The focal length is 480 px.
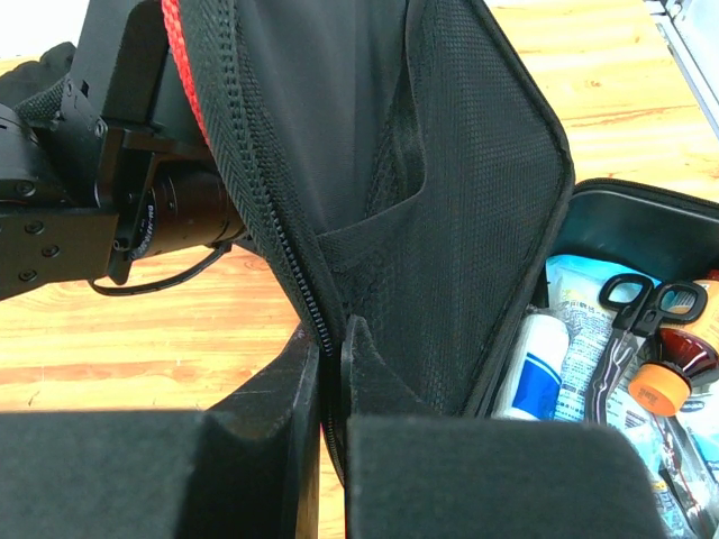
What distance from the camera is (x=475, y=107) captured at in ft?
0.805

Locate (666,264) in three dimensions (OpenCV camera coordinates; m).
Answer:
(0.218, -0.004, 0.341)

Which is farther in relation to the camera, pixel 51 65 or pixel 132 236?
pixel 51 65

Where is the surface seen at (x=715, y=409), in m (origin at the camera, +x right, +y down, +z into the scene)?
(0.226, 0.089, 0.305)

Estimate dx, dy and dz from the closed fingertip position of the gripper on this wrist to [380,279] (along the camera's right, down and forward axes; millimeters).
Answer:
(14, -15, 19)

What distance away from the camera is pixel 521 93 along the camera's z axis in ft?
0.888

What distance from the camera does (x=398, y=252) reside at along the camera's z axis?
0.182 m

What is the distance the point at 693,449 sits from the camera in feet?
0.986

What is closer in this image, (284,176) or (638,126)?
(284,176)

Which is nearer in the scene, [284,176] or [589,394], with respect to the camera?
[284,176]

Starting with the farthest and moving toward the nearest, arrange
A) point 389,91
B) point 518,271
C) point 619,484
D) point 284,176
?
point 518,271 → point 389,91 → point 284,176 → point 619,484

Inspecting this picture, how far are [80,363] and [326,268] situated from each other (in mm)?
353

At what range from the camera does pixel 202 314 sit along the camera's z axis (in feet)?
1.295

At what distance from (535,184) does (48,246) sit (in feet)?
0.782

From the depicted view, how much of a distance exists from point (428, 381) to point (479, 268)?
0.225 ft

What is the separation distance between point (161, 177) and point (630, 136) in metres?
0.421

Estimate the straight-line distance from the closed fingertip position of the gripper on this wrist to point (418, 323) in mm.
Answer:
53

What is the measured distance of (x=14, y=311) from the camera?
415mm

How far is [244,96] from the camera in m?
0.095

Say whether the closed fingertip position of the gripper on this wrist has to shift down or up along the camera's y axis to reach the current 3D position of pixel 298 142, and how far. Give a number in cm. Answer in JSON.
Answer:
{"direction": "up", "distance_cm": 5.3}

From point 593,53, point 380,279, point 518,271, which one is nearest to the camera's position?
point 380,279

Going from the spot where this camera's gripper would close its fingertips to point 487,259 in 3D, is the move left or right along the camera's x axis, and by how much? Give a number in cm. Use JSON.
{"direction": "right", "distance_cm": 7.1}

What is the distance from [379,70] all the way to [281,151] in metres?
0.104

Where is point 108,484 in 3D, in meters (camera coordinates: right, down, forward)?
(-0.016, 0.014, 0.030)

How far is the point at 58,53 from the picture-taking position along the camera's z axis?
0.549m

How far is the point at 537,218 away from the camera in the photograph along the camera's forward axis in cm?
26.9
